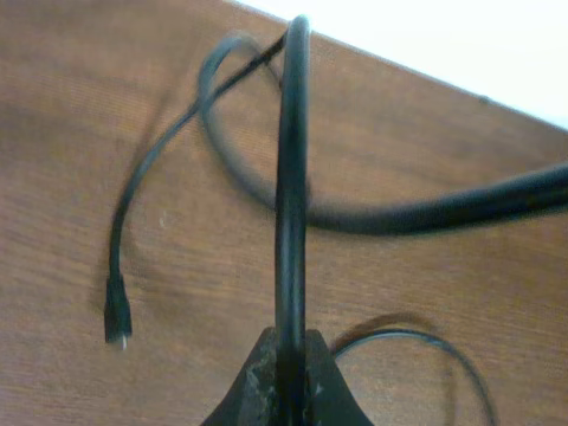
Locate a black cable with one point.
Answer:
(292, 178)

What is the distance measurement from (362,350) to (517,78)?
29.2cm

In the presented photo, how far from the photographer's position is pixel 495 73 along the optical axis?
353mm

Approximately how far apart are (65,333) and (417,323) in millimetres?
243

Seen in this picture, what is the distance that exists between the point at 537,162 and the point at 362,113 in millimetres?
204

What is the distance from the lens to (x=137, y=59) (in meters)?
0.290

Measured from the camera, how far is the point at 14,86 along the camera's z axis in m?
0.259

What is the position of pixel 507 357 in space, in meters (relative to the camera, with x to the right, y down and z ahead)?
(0.187, 0.122, 0.312)

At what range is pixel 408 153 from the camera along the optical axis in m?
0.341

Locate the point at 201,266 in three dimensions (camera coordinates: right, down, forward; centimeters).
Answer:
(-5.5, 3.6, 26.2)

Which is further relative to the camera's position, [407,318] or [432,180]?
[432,180]

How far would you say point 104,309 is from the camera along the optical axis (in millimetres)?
237

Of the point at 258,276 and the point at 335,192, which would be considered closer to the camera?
the point at 258,276

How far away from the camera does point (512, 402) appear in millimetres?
301

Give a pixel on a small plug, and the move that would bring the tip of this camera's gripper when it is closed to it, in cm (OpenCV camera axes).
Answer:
[116,322], offset (-10.4, 3.2, 14.1)

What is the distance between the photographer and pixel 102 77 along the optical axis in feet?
0.912

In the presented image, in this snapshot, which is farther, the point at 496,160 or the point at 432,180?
the point at 496,160

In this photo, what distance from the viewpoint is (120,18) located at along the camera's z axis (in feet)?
0.967

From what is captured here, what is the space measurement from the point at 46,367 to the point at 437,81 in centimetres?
39.4
